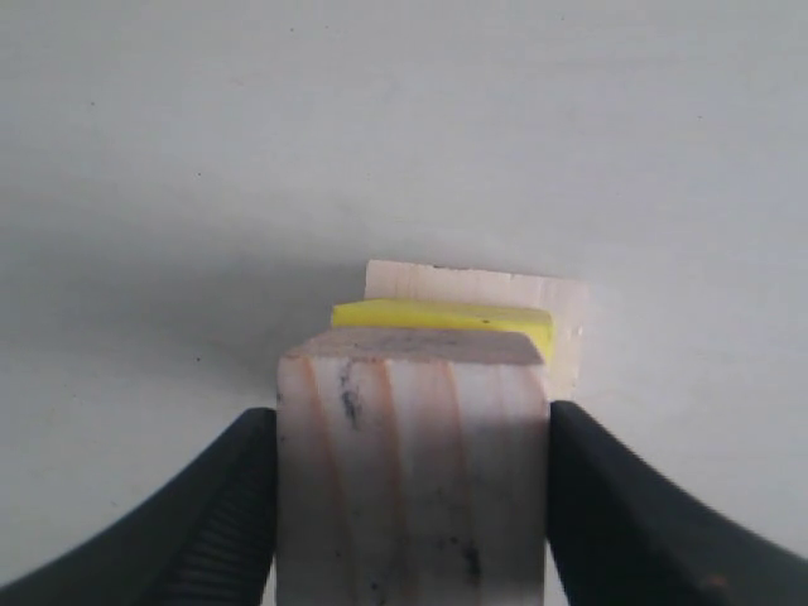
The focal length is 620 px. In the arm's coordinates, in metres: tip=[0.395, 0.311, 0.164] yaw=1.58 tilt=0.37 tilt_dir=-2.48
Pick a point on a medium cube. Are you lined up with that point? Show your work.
Medium cube: pixel (414, 467)
Going straight down, the gripper lands at: (409, 453)
Offset right in the picture ≈ 0.002 m
Offset up in the picture ≈ 0.001 m
Picture right, in the arm's axes = (cos(yaw), sin(yaw)) = (cos(1.58), sin(1.58)) = (-0.009, 1.000)
Picture up, in the arm's axes = (-sin(yaw), cos(yaw)) = (-1.000, -0.009)
Move = offset right × picture right + offset up × picture up = 0.002 × (-0.009, 1.000) + 0.001 × (-1.000, -0.009) = (-0.001, 0.002) m
New position = tip + move = (0.395, 0.311) + (-0.001, 0.002) = (0.394, 0.313) m
Length of the move = √((-0.001)² + 0.002²) = 0.002 m
Lined up (within 0.02 m)? 0.002 < 0.02, so yes
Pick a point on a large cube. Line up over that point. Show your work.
Large cube: pixel (570, 330)
Going straight down, the gripper lands at: (409, 453)
Offset right in the picture ≈ 0.034 m
Offset up in the picture ≈ 0.011 m
Picture right, in the arm's axes = (cos(yaw), sin(yaw)) = (cos(1.58), sin(1.58)) = (-0.009, 1.000)
Picture up, in the arm's axes = (-sin(yaw), cos(yaw)) = (-1.000, -0.009)
Move = offset right × picture right + offset up × picture up = 0.034 × (-0.009, 1.000) + 0.011 × (-1.000, -0.009) = (-0.011, 0.034) m
New position = tip + move = (0.395, 0.311) + (-0.011, 0.034) = (0.384, 0.345) m
Length of the move = √((-0.011)² + 0.034²) = 0.036 m
Lined up already (within 0.02 m)? 0.036 ≥ 0.02, so no
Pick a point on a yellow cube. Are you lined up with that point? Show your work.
Yellow cube: pixel (442, 317)
Going straight down, the gripper lands at: (409, 453)
Offset right in the picture ≈ -0.002 m
Offset up in the picture ≈ 0.020 m
Picture right, in the arm's axes = (cos(yaw), sin(yaw)) = (cos(1.58), sin(1.58)) = (-0.009, 1.000)
Picture up, in the arm's axes = (-sin(yaw), cos(yaw)) = (-1.000, -0.009)
Move = offset right × picture right + offset up × picture up = -0.002 × (-0.009, 1.000) + 0.020 × (-1.000, -0.009) = (-0.020, -0.002) m
New position = tip + move = (0.395, 0.311) + (-0.020, -0.002) = (0.375, 0.309) m
Length of the move = √((-0.020)² + (-0.002)²) = 0.02010 m
Lined up (within 0.02 m)? 0.02010 ≥ 0.02, so no
